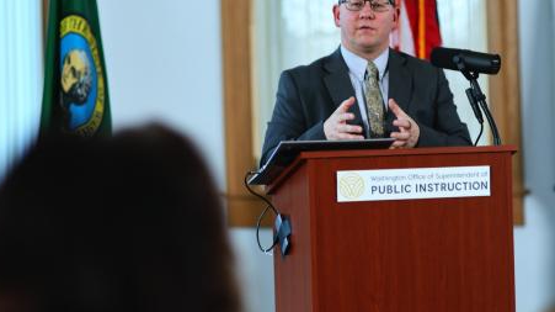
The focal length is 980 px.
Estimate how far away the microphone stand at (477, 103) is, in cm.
347.5
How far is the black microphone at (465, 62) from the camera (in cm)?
349.4
